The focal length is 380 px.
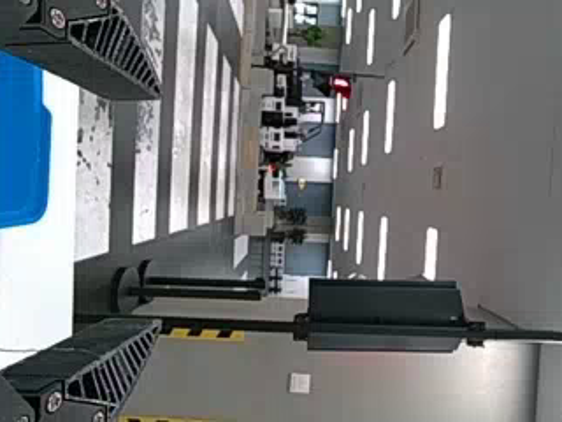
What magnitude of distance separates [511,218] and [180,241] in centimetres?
280.9

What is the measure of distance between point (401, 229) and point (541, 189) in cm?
327.0

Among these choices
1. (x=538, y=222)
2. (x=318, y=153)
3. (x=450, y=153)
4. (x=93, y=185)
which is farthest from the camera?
(x=318, y=153)

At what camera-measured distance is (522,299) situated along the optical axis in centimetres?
254.3

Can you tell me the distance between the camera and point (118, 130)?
90.56 inches

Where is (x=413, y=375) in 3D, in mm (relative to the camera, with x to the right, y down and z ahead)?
(844, 1047, 2368)

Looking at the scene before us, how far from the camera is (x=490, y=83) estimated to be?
313.9 centimetres

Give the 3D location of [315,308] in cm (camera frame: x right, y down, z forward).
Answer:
(15.5, 43.7, 169.6)

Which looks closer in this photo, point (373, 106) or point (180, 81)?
point (180, 81)

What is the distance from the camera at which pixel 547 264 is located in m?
2.298

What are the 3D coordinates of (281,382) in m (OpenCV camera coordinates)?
(0.008, 1.083, 2.398)

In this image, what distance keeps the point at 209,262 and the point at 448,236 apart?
2.890 metres

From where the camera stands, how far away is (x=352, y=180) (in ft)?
32.077

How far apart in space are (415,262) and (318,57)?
31.906ft

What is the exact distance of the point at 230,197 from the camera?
240.95 inches

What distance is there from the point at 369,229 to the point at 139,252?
559.7cm

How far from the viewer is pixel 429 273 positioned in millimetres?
4332

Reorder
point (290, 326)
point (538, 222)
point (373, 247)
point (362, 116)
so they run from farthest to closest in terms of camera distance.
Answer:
1. point (362, 116)
2. point (373, 247)
3. point (538, 222)
4. point (290, 326)

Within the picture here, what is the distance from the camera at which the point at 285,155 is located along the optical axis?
10.280 meters

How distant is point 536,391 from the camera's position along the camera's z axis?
233.2 centimetres

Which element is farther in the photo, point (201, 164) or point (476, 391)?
point (201, 164)

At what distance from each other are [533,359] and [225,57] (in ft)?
15.470

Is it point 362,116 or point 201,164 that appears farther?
point 362,116
